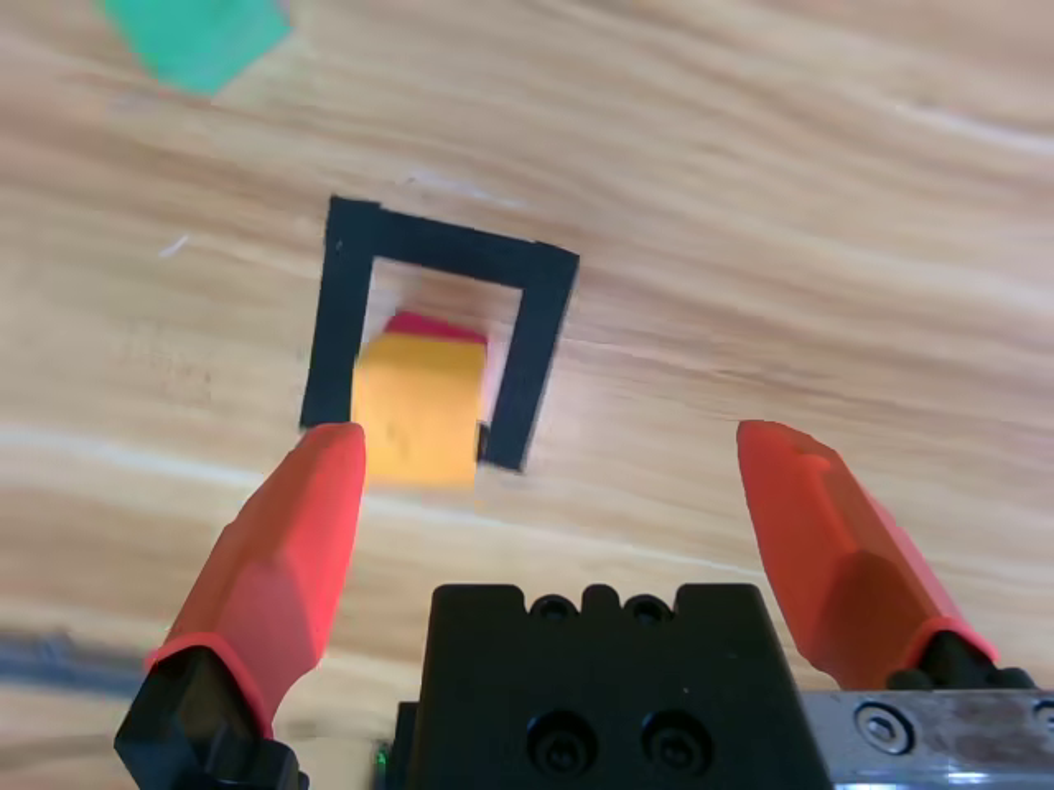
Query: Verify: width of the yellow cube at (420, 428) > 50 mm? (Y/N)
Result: N
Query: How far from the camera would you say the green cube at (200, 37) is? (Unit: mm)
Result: about 197 mm
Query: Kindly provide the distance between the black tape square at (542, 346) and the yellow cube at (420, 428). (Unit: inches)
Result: about 4 in
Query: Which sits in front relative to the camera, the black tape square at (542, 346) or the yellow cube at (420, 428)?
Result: the yellow cube
